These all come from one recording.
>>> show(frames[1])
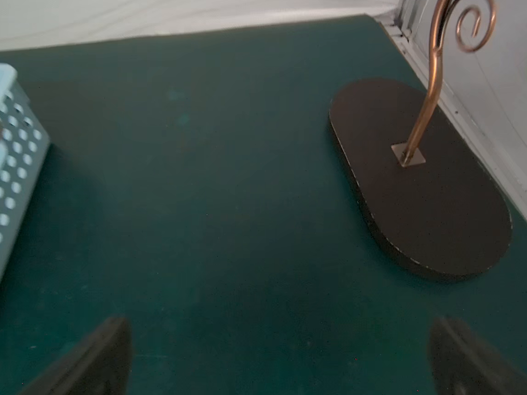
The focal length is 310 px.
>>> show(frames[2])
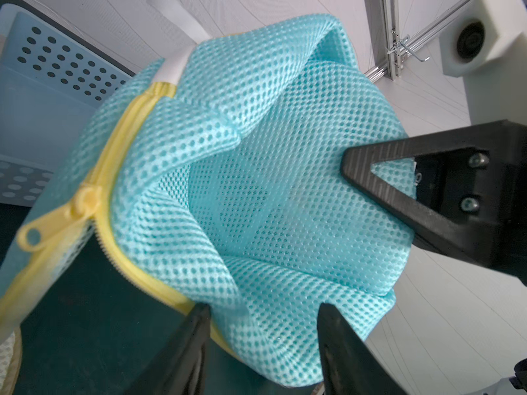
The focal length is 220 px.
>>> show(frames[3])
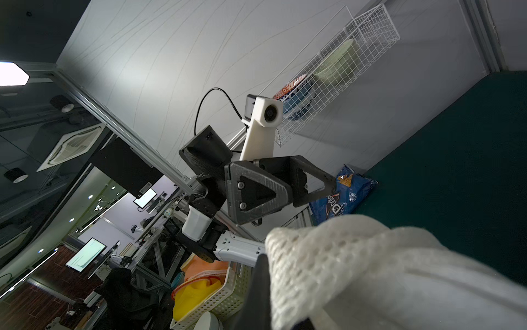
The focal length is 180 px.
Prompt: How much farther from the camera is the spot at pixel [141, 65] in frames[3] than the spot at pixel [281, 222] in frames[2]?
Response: 45.7 centimeters.

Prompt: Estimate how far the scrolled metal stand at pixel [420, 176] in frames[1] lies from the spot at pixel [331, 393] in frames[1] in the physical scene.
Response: Approximately 19.2 centimeters.

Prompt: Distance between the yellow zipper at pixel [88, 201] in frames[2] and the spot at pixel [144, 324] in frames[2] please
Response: Approximately 27.4 centimeters.

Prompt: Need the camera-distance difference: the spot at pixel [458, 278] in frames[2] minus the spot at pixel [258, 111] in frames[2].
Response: Approximately 48.7 centimeters.

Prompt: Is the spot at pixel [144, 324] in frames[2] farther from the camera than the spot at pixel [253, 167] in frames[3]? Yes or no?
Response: Yes.

